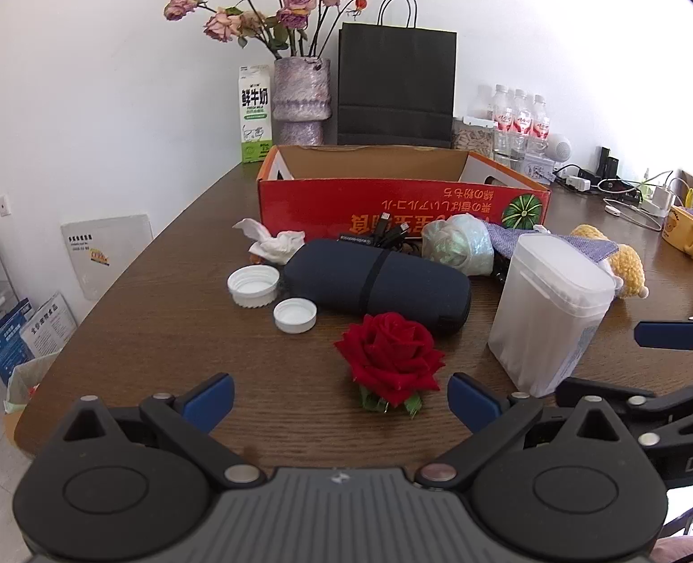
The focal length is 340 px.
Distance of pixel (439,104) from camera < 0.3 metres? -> No.
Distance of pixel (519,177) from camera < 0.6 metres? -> Yes.
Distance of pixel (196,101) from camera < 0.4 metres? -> No.
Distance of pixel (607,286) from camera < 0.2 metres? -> Yes.
